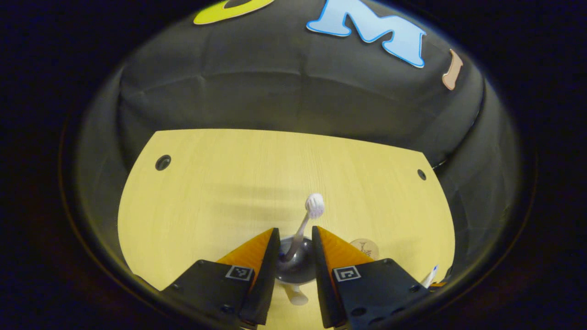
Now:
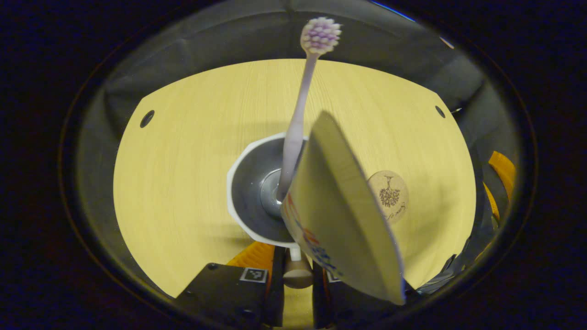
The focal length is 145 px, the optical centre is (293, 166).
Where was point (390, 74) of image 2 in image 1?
[379, 144]
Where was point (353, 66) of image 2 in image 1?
[346, 142]
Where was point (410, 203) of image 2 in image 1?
hidden
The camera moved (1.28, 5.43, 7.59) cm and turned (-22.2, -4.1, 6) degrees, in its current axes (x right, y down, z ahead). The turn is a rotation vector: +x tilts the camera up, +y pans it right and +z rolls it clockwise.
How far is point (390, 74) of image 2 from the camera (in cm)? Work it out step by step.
Match in image 1: (379, 144)
Lens distortion: too large to triangulate
Estimated depth ≈ 31.8 cm
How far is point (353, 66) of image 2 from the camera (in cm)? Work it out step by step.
Match in image 1: (346, 142)
Lens distortion: too large to triangulate
Estimated depth ≈ 30.1 cm
